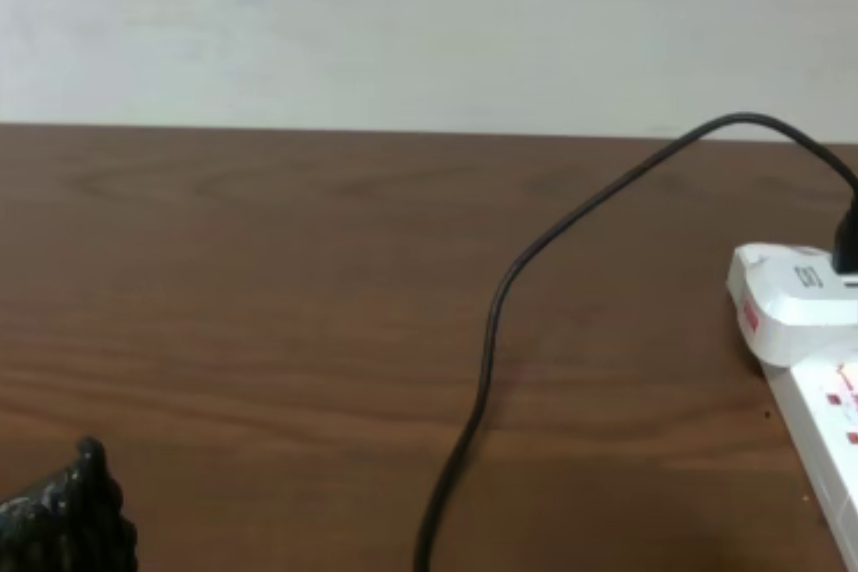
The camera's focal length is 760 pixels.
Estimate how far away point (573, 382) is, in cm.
36.1
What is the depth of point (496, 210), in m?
0.506
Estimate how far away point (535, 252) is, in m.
0.448
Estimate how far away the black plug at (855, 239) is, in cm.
34.5
